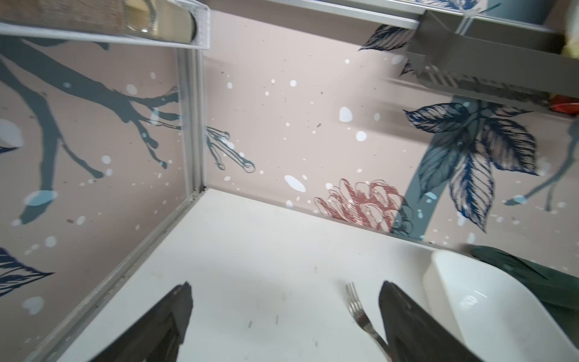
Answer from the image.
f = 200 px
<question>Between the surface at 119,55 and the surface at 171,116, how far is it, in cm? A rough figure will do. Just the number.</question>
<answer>14</answer>
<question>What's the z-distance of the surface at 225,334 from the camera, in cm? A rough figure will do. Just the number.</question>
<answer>28</answer>
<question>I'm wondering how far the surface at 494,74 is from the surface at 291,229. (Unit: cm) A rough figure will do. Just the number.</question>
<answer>40</answer>
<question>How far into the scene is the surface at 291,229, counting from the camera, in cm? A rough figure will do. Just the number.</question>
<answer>47</answer>
